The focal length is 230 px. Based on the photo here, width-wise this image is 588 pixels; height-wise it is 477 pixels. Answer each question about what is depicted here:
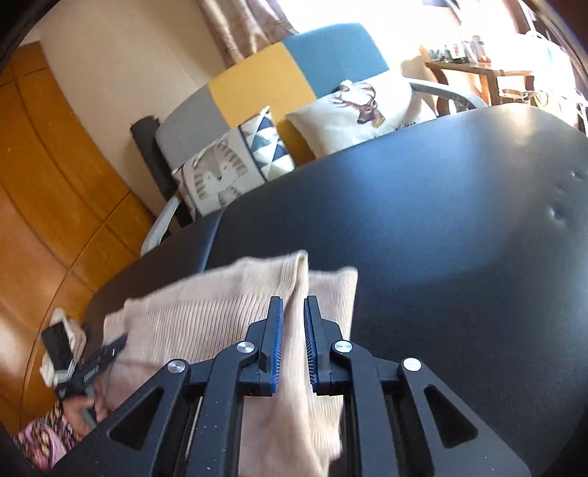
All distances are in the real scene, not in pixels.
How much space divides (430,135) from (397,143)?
0.223 ft

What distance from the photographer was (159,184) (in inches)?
41.33

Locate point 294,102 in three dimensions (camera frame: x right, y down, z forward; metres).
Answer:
(0.016, -0.564, 0.769)

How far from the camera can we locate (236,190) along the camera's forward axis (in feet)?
2.741

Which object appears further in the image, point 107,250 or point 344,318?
point 107,250

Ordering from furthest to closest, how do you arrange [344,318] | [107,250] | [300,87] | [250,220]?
[107,250], [300,87], [250,220], [344,318]

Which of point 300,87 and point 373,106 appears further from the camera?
point 300,87

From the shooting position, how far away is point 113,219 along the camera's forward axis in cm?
106.4

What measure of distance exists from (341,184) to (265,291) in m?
0.217

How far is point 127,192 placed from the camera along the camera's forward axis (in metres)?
1.232

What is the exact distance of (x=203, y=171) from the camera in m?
0.840

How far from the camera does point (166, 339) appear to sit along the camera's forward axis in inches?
8.03

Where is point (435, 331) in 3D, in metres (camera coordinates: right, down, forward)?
(0.112, 0.067, 0.139)

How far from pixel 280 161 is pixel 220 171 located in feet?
0.786

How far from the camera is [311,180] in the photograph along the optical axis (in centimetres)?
38.2

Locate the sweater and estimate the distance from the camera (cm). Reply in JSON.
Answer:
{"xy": [206, 316], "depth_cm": 19.7}

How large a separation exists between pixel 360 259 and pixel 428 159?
20.2cm

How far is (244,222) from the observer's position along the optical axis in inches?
15.58
